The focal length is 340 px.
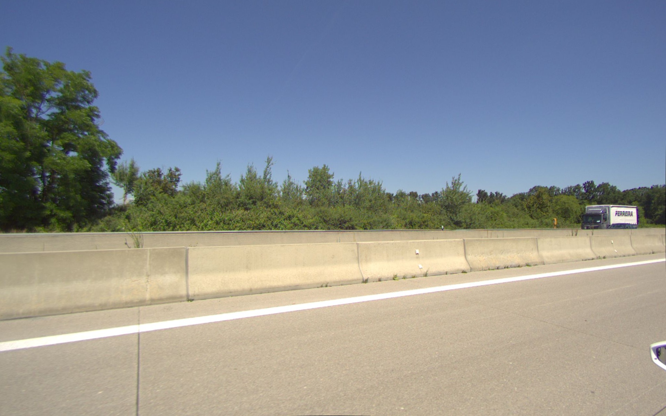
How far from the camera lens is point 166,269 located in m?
5.57

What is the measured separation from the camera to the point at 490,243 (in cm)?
998

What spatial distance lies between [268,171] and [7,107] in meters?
20.8

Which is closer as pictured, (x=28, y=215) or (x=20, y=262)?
(x=20, y=262)

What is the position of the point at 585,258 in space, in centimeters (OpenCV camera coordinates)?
(853, 158, 1166)

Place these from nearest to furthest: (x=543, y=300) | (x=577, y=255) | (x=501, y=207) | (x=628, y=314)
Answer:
(x=628, y=314)
(x=543, y=300)
(x=577, y=255)
(x=501, y=207)

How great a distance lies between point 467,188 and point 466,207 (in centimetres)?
244

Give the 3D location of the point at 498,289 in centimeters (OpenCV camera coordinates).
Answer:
(320, 150, 671)

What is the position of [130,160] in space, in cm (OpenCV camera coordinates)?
(-2029, -474, 3376)

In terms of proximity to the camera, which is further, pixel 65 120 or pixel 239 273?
pixel 65 120

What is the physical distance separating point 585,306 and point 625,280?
3426mm

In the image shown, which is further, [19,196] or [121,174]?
[121,174]

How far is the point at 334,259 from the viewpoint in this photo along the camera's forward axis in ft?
23.8

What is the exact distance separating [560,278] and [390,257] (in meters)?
3.97

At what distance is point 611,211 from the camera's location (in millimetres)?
41146

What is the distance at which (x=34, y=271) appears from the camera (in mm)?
4744

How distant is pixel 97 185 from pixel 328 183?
2588cm

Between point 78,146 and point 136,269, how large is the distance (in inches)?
970

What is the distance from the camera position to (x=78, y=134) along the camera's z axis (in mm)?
24281

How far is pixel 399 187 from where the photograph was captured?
2067 inches

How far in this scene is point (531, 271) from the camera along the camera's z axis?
8.80 m

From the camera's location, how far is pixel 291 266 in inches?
265

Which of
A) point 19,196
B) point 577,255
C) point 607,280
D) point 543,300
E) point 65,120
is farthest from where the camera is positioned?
point 65,120
